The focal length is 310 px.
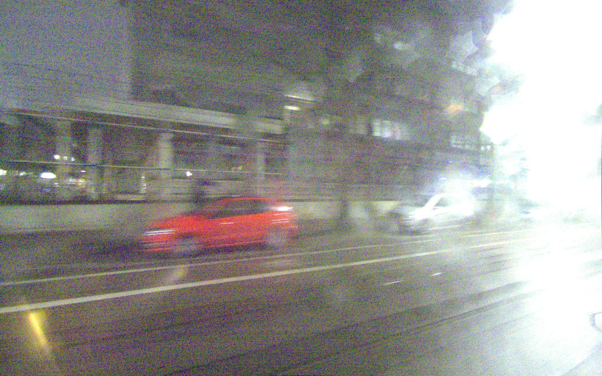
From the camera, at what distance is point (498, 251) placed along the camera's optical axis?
776 centimetres

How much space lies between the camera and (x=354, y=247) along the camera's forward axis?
8.57m

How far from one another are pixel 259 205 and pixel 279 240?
1.14 metres

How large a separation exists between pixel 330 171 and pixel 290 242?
1793cm

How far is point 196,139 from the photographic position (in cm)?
2108

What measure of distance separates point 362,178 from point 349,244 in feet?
65.9

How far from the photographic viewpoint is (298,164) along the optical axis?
23.2 metres

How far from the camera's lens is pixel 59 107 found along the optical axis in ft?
49.7

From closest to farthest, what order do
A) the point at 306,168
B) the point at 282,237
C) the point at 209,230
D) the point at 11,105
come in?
the point at 209,230, the point at 282,237, the point at 11,105, the point at 306,168

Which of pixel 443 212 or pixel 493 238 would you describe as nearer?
pixel 493 238

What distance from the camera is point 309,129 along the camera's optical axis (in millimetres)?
23622

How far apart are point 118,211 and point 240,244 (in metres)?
5.35

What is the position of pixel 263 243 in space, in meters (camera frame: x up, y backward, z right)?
(-1.45, -8.77, -1.14)

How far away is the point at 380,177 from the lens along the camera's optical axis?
27.3 metres

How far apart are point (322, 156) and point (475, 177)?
77.0 feet

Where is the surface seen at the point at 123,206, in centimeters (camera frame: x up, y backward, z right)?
(-55, -1091, -636)

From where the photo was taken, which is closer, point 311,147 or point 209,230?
point 209,230

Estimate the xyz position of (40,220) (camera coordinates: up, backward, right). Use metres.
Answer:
(-0.93, -9.77, -8.30)

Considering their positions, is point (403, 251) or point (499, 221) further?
point (499, 221)

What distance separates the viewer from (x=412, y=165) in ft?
102

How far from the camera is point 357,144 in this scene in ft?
92.8

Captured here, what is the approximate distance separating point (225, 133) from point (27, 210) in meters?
10.1

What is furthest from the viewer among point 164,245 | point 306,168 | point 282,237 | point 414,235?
point 306,168
